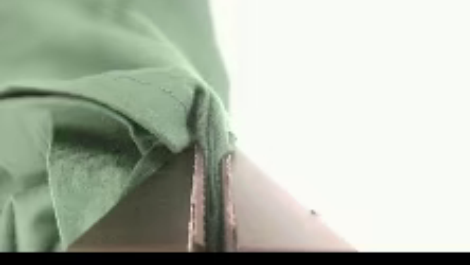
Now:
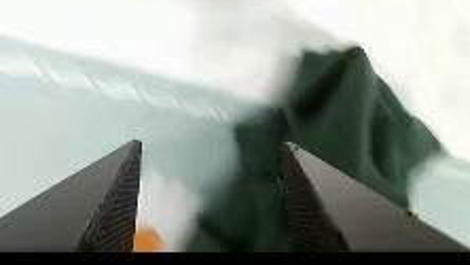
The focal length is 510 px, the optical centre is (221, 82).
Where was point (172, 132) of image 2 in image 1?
out of view
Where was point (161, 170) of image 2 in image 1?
out of view
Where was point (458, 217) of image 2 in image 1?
out of view
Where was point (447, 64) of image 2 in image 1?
out of view
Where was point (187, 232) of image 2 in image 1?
out of view
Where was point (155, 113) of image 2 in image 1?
out of view
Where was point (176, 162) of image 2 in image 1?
out of view
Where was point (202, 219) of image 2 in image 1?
out of view
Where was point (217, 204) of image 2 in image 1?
out of view
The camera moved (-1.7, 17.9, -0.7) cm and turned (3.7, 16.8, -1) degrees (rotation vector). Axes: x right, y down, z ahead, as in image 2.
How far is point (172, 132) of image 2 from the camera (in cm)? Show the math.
Same point in image 1: out of view, so can't triangulate
Depth by eye ≈ 37.4 cm
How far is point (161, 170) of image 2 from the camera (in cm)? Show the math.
Same point in image 1: out of view, so can't triangulate
Depth by eye ≈ 37.0 cm
